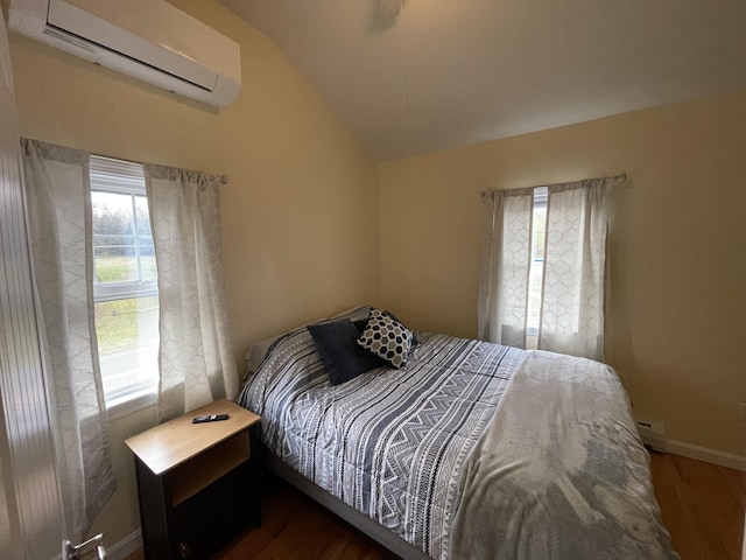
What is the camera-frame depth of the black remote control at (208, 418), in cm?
153.3
